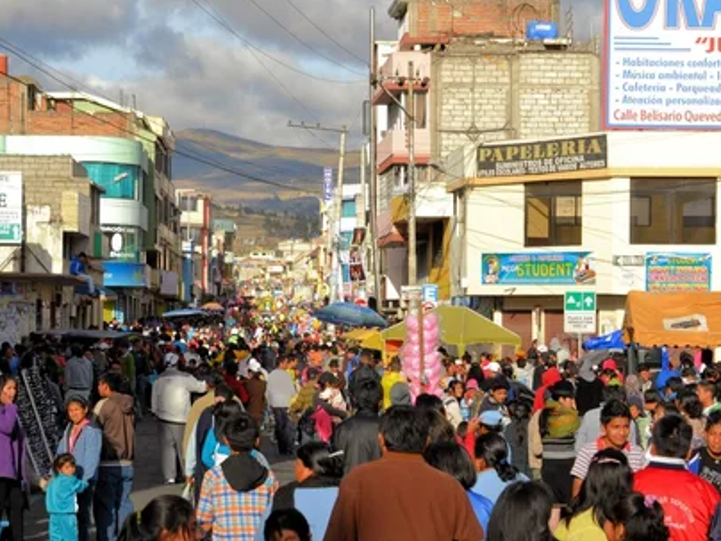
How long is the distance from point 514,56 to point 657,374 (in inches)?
1235

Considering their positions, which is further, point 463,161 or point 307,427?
point 463,161

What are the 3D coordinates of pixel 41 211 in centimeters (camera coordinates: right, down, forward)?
(-1102, -204, 5725)

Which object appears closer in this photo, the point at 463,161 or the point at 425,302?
the point at 425,302

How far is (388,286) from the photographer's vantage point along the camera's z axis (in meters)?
66.3

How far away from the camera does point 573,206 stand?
44489mm

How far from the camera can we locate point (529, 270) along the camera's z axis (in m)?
45.2

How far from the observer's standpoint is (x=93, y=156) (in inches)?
3037

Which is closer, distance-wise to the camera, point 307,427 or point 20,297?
point 307,427

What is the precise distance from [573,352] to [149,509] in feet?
122

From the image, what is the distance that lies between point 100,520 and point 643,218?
30413 millimetres

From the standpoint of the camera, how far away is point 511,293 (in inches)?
1794

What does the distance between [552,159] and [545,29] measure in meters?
17.2

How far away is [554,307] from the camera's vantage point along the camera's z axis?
45.5 meters

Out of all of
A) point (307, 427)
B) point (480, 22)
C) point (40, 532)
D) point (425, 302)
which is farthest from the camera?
point (480, 22)

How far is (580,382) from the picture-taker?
2042 cm

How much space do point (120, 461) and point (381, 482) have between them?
836cm

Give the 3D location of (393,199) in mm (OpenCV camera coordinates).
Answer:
(1137, -2460, 57313)

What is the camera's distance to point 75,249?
61776 millimetres

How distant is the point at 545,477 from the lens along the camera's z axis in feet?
42.6

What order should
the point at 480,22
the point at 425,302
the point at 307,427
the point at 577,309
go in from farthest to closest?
1. the point at 480,22
2. the point at 577,309
3. the point at 425,302
4. the point at 307,427

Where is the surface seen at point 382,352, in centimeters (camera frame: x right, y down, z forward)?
(45, 164, 3316)

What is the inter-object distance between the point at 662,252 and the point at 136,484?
2458 cm
